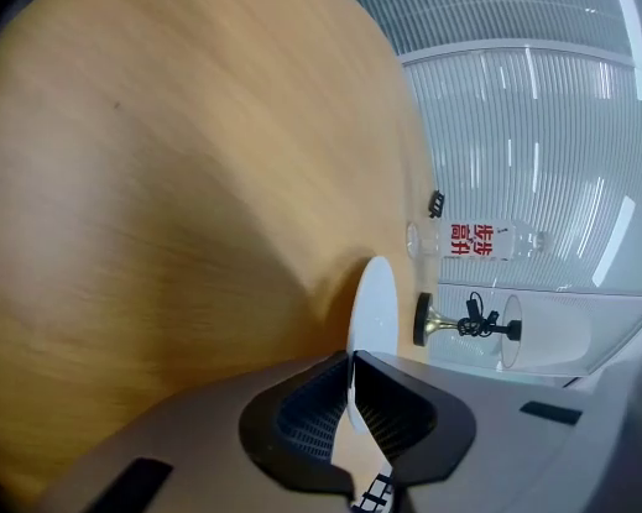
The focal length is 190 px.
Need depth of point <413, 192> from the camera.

319 mm.

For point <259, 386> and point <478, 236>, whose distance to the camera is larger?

Point <478, 236>.

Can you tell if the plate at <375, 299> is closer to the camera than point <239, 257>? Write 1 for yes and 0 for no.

0

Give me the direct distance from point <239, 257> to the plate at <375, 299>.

115 mm.

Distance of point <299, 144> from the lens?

102 mm.

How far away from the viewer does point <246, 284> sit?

82 mm.

